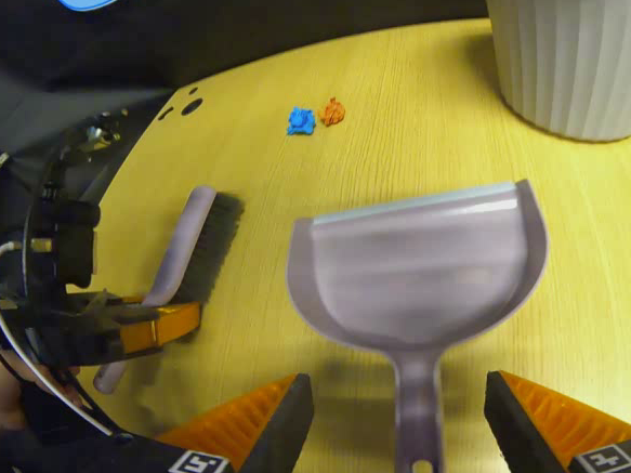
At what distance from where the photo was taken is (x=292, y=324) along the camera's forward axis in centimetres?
28.7

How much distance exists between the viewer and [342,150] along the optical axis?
368mm

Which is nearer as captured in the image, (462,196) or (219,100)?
(462,196)

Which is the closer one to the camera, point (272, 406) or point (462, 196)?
point (272, 406)

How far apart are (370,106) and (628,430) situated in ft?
1.38

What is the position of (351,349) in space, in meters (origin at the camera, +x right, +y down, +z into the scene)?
(0.025, 0.099, 0.254)

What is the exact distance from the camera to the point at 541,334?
0.19m

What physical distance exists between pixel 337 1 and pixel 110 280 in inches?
24.13

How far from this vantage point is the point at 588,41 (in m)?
0.16

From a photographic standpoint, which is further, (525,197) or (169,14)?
(169,14)

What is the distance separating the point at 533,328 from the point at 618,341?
69mm

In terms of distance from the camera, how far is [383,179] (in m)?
0.33

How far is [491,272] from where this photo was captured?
0.746 feet

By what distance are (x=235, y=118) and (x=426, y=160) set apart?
0.33 m

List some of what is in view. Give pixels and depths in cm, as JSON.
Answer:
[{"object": "matching dustpan", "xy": [416, 277], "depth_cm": 25.2}, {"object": "ribbed white garbage bin", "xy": [578, 28], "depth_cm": 15.2}]

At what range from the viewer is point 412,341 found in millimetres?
228

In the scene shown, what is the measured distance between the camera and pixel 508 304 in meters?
0.21

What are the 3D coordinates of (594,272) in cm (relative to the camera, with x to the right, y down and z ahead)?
(20.4, 3.2, 19.5)
